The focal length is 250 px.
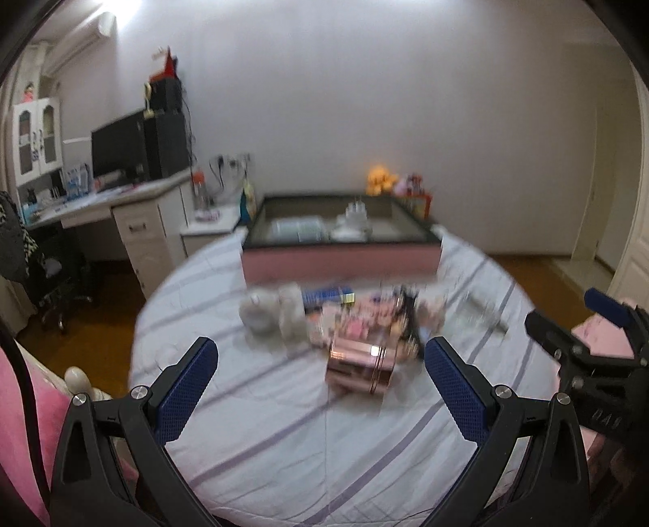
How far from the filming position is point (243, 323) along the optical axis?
0.23 m

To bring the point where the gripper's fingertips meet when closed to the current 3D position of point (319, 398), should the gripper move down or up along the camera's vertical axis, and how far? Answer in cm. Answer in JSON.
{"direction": "down", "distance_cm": 6.9}

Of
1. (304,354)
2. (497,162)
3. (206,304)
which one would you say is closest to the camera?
(304,354)

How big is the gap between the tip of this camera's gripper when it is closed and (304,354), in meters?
0.10

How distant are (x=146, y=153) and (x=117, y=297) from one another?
1029 millimetres

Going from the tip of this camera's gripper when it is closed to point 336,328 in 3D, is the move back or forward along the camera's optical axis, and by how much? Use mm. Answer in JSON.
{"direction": "forward", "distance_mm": 94}

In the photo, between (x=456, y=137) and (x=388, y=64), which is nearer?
(x=388, y=64)

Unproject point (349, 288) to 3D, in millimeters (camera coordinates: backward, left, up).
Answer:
(-292, -35, -25)

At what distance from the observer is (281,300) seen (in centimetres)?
22.4

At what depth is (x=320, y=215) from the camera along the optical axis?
507 mm

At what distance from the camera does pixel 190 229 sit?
117.8 cm

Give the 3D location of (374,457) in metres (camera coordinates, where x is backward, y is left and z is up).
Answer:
(-0.132, -0.038, -0.131)

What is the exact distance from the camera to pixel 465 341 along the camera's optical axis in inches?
8.69

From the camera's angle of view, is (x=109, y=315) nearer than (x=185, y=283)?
No

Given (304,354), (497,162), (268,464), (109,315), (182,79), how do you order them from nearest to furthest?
(268,464)
(304,354)
(182,79)
(109,315)
(497,162)

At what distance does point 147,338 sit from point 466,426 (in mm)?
288

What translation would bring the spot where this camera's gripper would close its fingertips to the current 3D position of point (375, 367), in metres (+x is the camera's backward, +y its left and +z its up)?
(-0.038, -0.041, -0.038)

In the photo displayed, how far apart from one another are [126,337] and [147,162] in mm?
947

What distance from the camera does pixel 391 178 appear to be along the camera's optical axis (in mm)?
1282

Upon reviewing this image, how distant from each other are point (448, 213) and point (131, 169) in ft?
7.01

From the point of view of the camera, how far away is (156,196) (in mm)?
906

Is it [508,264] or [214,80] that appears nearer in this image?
[214,80]

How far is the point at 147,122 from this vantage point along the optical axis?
86.4 centimetres

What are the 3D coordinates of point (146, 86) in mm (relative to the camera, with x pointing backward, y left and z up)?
(-784, 879, 922)

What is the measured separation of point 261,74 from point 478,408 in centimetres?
155.1

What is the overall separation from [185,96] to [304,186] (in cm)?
95.7

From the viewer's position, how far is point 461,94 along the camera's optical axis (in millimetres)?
1124
